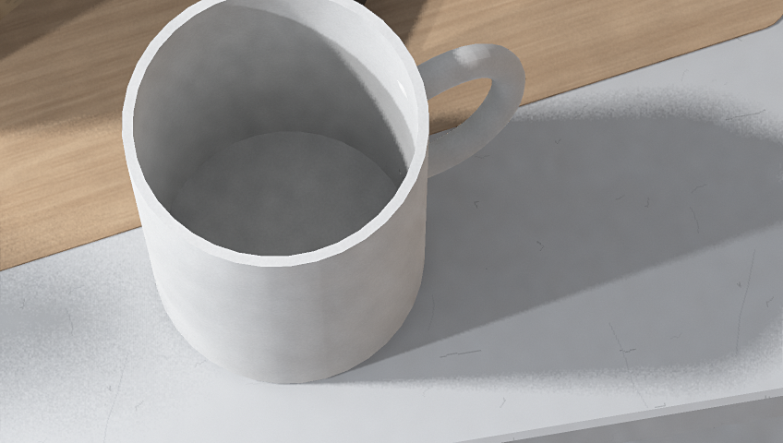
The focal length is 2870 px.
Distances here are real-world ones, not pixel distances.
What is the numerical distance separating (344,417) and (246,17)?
0.445ft

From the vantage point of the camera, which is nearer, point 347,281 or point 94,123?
point 347,281

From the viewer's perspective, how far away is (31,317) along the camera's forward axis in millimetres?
889

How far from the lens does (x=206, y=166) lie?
2.952 feet

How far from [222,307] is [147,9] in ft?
0.465

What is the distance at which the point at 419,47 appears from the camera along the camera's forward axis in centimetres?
91.8

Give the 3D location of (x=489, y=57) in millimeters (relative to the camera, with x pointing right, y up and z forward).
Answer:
(28, 47, 817)

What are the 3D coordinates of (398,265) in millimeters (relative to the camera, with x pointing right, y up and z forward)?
(2, -13, 828)

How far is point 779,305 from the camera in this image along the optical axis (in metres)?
0.890

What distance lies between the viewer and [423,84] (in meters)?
0.794

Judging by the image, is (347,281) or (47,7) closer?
(347,281)

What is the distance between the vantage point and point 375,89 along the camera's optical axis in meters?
0.842

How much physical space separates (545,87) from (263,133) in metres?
0.091

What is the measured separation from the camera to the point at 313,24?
2.698ft

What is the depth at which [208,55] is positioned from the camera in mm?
831

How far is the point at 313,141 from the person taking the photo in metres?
0.903

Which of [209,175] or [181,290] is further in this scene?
[209,175]

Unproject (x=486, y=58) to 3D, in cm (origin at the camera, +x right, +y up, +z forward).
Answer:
(2.7, 4.6, 81.6)

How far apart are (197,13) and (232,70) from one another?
5.1cm

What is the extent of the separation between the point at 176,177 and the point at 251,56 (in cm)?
5.9

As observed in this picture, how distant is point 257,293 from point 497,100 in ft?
0.338
